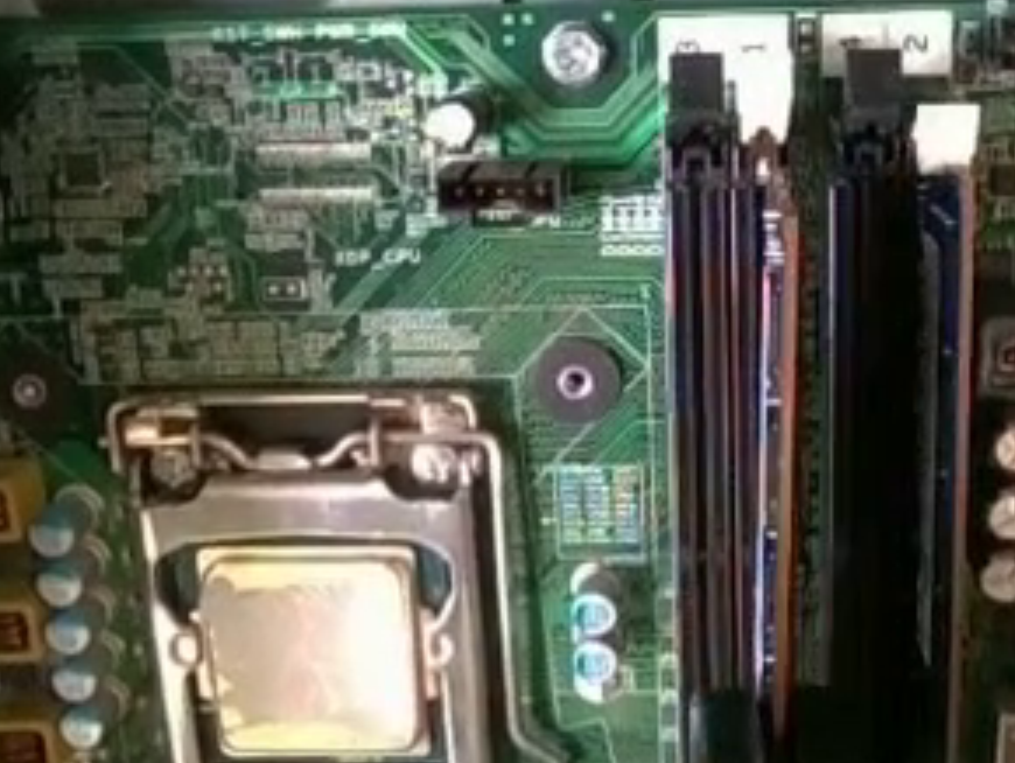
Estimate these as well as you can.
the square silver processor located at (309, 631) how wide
About 3.0 cm.
